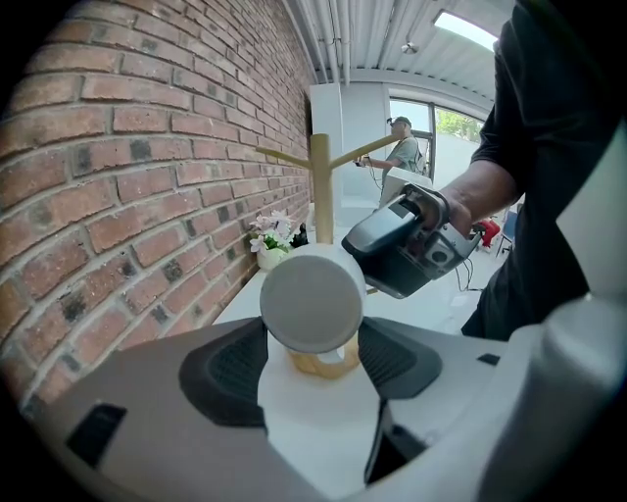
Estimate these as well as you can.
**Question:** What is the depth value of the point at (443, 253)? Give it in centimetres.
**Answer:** 13.6 centimetres

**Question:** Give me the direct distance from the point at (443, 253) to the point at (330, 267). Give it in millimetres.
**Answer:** 150 millimetres

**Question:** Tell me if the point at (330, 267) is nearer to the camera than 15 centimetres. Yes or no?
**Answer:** yes

